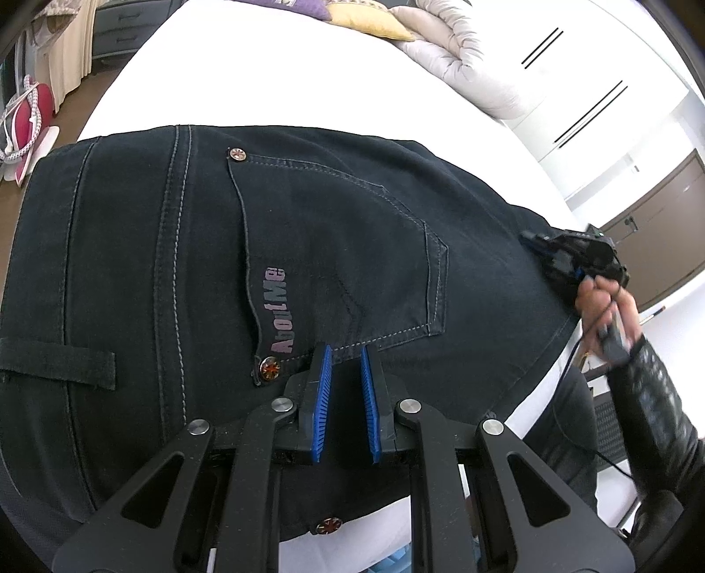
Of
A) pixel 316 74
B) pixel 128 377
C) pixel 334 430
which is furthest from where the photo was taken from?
pixel 316 74

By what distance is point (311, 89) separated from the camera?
317 mm

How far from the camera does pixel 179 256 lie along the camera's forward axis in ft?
0.378

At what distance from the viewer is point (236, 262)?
5.17 inches

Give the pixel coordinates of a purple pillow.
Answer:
(304, 5)

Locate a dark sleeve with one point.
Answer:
[651,405]

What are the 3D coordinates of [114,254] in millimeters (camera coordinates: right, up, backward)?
(-109, 18, -95)

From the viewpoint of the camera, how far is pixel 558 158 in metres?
1.925

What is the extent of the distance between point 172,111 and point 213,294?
0.719 ft

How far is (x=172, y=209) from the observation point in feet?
0.390

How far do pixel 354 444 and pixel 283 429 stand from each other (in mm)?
64

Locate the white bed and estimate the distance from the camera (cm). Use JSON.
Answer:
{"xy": [264, 79], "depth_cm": 28.1}

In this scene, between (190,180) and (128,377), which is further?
(190,180)

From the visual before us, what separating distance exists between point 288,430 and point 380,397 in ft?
0.109

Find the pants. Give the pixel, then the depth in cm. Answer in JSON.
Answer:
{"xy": [308, 273], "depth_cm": 14.9}

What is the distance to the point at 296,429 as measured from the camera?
76 mm

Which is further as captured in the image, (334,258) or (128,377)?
(334,258)

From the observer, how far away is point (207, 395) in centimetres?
10.2

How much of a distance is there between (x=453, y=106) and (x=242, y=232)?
3.005 ft

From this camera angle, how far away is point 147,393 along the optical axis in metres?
0.087

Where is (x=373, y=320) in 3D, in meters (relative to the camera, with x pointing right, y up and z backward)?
(0.018, -0.017, -0.160)

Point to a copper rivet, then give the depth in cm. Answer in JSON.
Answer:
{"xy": [270, 368], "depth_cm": 12.0}

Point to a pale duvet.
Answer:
(463,57)
